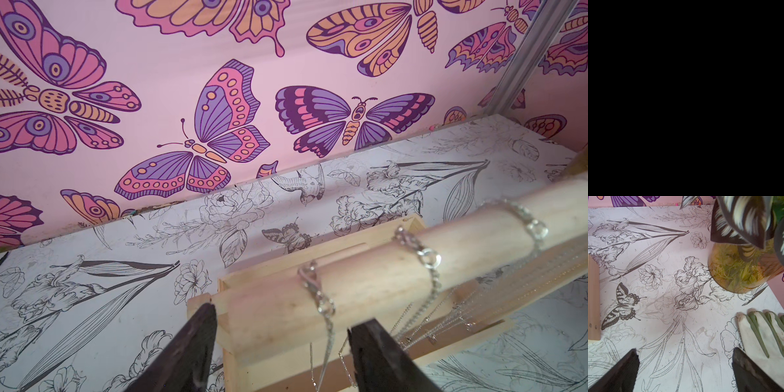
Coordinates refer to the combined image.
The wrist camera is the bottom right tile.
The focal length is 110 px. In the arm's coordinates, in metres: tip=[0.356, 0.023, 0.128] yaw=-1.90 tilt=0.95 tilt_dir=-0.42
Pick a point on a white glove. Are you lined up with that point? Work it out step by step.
White glove: pixel (777, 348)
Spot straight below the gripper: (677, 354)
Error right in the picture ≈ 0.200 m
Error up in the picture ≈ 0.011 m
Picture right, in the arm's axes = (cos(yaw), sin(yaw)) = (cos(-1.90), sin(-1.90)) = (-0.323, -0.946)
Picture up, in the arm's axes = (-sin(yaw), cos(yaw)) = (0.946, -0.323)
Move = error right · picture right + error up · picture up = 0.200 · (-0.323, -0.946) + 0.011 · (0.946, -0.323) = (-0.054, -0.193) m
Target = tip + move = (0.356, 0.023) + (-0.054, -0.193) = (0.302, -0.170) m
Distance to move = √((-0.054)² + (-0.193)²) = 0.200 m
Lined up (within 0.02 m)? 0.200 ≥ 0.02, so no
